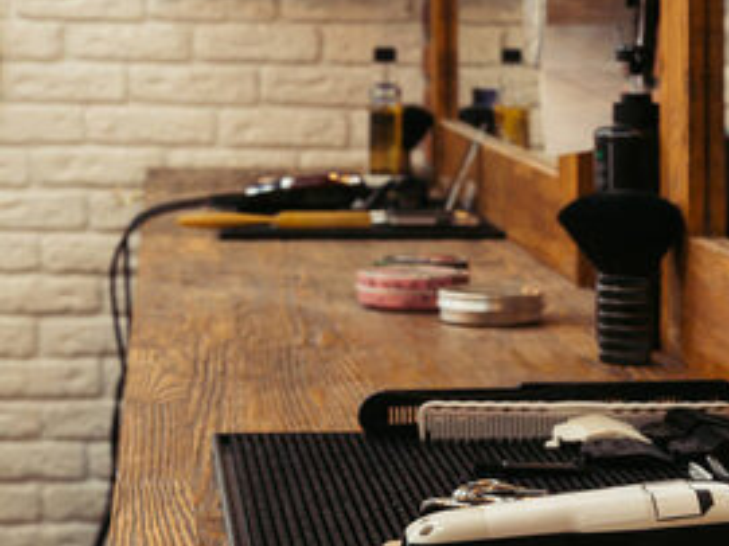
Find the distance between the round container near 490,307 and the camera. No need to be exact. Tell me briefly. About 205cm.
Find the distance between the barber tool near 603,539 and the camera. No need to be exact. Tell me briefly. About 137cm.
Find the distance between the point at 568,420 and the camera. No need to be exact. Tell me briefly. About 167cm.
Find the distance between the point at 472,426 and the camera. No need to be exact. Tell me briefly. About 168cm.
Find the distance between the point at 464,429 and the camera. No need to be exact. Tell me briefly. About 168cm.
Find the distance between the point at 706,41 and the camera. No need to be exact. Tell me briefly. About 191cm.
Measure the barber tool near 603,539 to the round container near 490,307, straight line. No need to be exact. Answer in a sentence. They're about 68cm apart.
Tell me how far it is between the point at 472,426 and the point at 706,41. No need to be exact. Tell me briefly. About 34cm, straight-line.
